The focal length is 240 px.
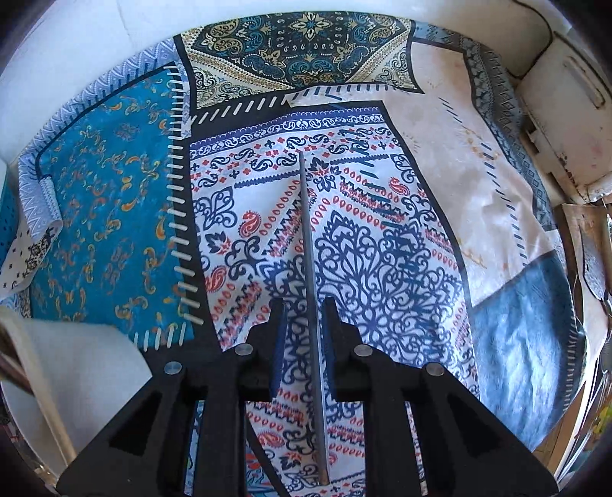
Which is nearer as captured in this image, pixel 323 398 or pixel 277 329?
pixel 277 329

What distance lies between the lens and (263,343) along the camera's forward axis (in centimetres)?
8.5

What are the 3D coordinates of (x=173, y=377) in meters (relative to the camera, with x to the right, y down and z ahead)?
(-0.045, 0.044, 0.060)

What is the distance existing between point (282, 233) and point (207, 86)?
0.171 metres

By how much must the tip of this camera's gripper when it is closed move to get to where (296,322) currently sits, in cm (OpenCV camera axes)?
(-0.6, 1.0, 0.1)

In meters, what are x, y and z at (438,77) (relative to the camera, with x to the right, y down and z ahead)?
(0.165, -0.213, 0.203)

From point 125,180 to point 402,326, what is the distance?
0.772 feet

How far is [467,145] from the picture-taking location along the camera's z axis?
7.16 inches

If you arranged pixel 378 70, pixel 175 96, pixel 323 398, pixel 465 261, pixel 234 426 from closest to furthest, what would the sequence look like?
pixel 234 426 → pixel 323 398 → pixel 465 261 → pixel 175 96 → pixel 378 70

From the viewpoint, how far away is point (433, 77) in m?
0.203

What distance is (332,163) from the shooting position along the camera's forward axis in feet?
0.521

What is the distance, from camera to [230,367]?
6.9cm

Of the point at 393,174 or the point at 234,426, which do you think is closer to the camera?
the point at 234,426

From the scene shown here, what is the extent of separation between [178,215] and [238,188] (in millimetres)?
46

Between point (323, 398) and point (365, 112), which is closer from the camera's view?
point (323, 398)

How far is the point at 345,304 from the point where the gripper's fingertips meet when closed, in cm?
2.5

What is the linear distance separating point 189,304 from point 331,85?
8.41 inches

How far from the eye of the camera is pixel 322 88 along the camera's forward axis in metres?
0.176

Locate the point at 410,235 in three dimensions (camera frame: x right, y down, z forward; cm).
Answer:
(7.1, -0.8, 14.9)

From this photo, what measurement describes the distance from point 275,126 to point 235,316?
5.48 inches

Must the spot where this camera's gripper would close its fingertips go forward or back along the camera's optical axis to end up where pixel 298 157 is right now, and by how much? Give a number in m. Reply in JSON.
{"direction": "forward", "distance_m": 0.031}

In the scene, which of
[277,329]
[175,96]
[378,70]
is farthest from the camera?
[378,70]

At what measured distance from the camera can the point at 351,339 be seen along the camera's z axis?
85 mm

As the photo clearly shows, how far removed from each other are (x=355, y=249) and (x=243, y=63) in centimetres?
20.5

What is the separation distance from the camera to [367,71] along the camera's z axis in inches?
7.82

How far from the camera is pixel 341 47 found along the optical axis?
0.581ft

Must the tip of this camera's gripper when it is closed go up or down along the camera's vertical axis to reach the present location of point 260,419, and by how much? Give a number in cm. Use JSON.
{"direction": "down", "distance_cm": 7.1}
